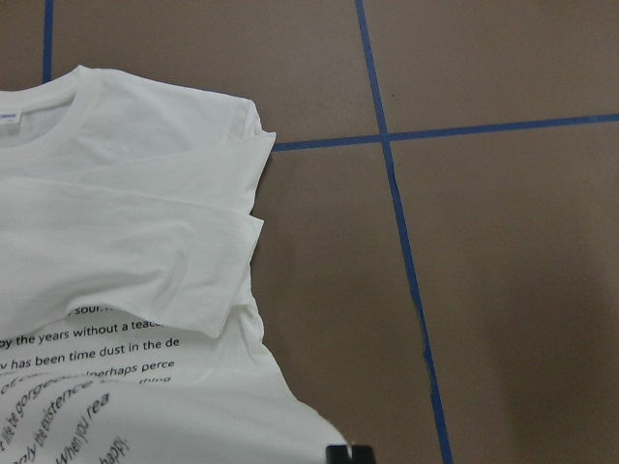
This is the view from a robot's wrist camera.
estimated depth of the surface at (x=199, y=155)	50.9 centimetres
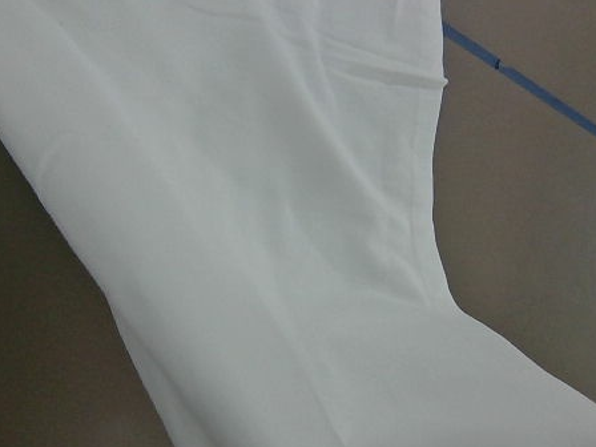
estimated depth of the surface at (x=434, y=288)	45.0 centimetres
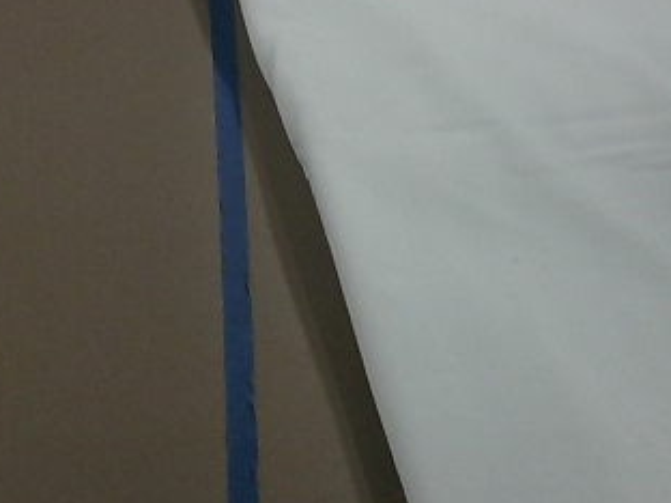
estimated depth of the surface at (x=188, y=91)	37.5 centimetres
